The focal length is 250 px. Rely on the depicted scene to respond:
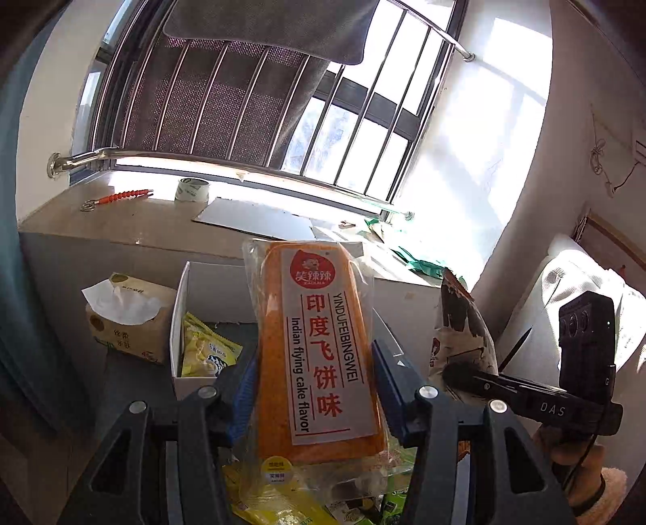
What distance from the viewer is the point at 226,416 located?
68 millimetres

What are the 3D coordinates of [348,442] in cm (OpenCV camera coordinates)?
(1.2, 6.6, 8.5)

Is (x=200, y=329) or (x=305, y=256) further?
(x=200, y=329)

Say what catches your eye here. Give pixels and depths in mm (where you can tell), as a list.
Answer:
- yellow snack pouch (206, 351): 291 mm
- orange Indian flying cake packet (319, 354): 106 mm
- open white cardboard box (178, 323)
- peanut bag (460, 332): 174 mm
- tissue pack (128, 318): 244 mm

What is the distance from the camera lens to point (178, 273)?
36.9 cm

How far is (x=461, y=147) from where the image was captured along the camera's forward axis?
721 millimetres

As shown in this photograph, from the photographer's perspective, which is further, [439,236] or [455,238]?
[439,236]

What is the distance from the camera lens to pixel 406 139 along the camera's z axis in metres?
0.88

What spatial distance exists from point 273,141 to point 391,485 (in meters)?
0.88

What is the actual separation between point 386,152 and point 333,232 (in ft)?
1.60

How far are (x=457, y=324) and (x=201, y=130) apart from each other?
81.1cm

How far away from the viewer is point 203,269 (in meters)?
0.35

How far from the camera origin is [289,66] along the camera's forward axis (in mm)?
556

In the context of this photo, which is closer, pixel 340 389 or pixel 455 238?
pixel 340 389

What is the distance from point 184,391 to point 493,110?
1.08 metres

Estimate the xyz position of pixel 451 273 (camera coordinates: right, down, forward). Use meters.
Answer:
(0.114, -0.005, 0.192)

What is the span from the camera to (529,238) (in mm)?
619

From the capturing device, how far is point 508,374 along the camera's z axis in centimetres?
63.7
